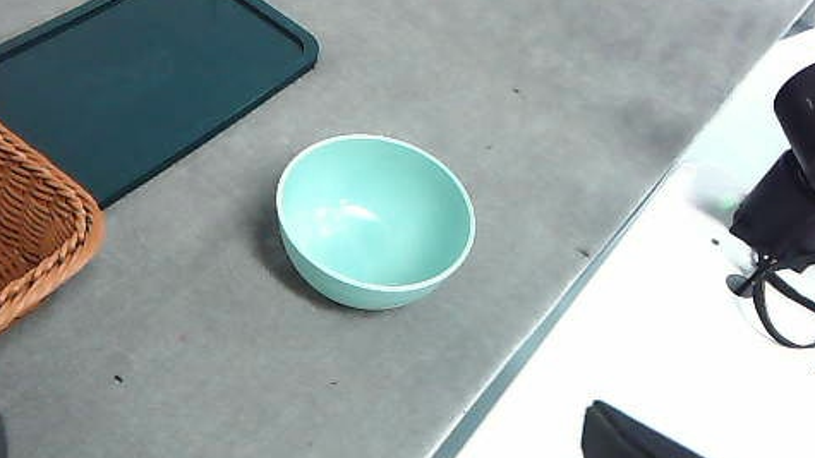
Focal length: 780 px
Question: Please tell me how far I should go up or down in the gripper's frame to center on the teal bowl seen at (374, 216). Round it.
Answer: down: 9 centimeters

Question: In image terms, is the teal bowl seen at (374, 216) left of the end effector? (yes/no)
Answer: no

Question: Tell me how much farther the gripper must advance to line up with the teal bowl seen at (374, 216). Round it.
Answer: approximately 38 centimeters

